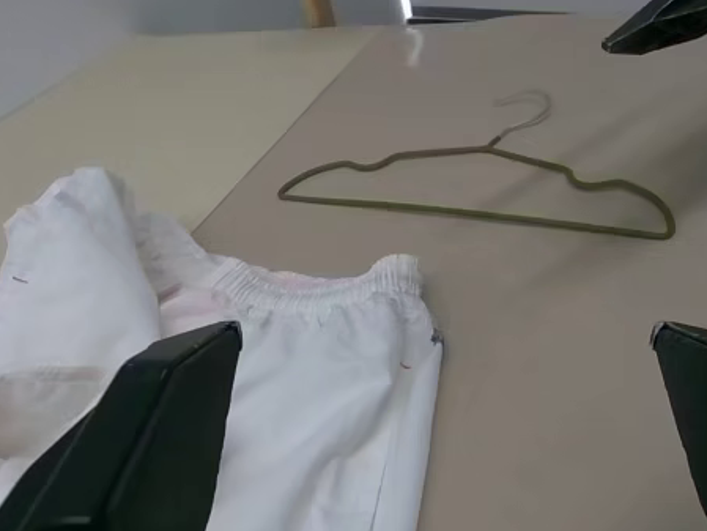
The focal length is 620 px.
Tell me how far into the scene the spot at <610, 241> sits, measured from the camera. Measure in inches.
13.7 inches
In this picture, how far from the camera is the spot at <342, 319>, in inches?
12.2 inches
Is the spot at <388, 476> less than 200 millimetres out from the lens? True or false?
false
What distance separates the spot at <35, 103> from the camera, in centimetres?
73.1 centimetres
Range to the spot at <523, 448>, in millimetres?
248 millimetres
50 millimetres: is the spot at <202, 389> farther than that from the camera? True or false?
true
